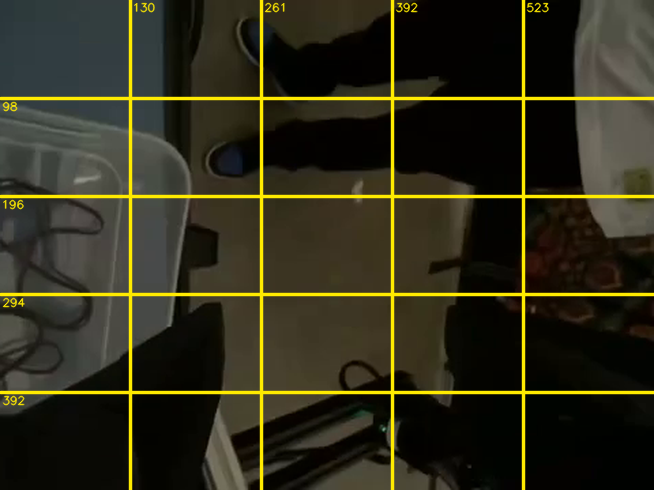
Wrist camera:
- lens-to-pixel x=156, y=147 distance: 0.29 m
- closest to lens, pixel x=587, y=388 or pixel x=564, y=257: pixel x=587, y=388
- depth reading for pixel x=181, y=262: 0.31 m
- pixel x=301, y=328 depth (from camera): 1.23 m
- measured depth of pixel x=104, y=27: 0.25 m
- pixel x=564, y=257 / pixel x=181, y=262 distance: 1.37 m
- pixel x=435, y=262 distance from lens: 1.60 m
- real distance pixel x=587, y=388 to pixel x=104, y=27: 0.30 m
